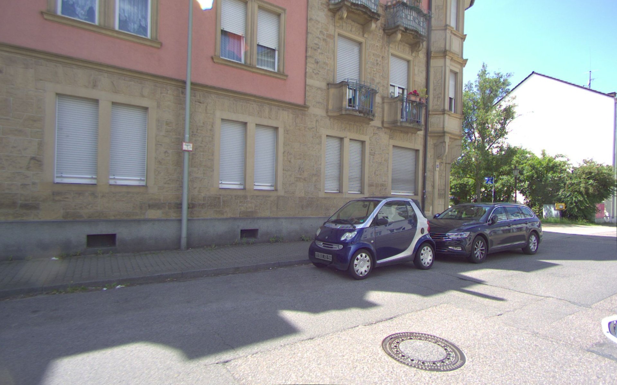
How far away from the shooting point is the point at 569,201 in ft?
77.4

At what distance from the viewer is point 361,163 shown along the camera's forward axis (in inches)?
450

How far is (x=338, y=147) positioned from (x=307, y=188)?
194 cm

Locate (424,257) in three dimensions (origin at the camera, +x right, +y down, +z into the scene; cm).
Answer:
(247, 132, 688)

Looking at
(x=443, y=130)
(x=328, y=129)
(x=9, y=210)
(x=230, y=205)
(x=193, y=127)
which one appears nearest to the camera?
(x=9, y=210)

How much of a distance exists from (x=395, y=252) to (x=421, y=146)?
25.6ft

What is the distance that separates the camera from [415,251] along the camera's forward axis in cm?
677

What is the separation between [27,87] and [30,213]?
246 centimetres

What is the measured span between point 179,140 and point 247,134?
1874 mm

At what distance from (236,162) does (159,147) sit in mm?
2061

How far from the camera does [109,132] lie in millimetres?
7355

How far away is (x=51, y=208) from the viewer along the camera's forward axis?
663 centimetres

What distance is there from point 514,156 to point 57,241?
31.6m

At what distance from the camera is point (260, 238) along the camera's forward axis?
9.11 m

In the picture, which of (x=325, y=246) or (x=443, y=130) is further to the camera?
(x=443, y=130)

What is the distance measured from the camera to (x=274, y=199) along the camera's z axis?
9465 millimetres

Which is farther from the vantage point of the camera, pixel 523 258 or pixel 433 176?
pixel 433 176

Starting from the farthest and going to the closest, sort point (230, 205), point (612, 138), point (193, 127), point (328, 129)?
point (612, 138) → point (328, 129) → point (230, 205) → point (193, 127)

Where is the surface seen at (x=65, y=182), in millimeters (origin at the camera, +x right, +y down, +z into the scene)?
(-5380, -257, 6936)

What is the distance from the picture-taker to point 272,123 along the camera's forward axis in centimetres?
938

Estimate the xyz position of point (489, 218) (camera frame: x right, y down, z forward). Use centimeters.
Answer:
(465, 58, 825)

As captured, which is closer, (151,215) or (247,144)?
(151,215)

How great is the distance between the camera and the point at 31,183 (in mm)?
6450
